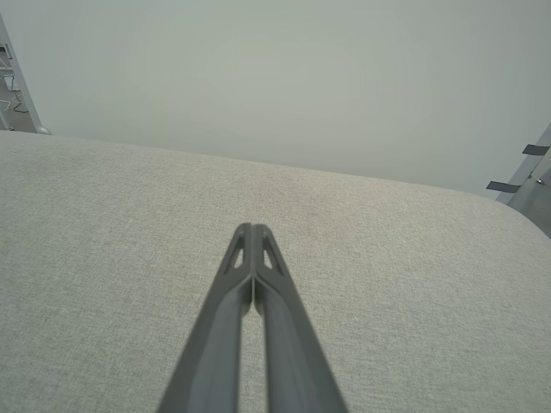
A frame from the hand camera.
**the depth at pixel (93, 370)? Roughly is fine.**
0.18m

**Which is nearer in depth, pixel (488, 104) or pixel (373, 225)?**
Pixel (373, 225)

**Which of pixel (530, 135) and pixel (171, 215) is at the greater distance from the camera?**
Pixel (530, 135)

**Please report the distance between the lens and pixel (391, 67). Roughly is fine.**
0.53m

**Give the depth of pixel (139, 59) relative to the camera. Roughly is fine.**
0.57m

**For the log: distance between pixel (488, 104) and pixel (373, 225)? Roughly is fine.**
0.40m

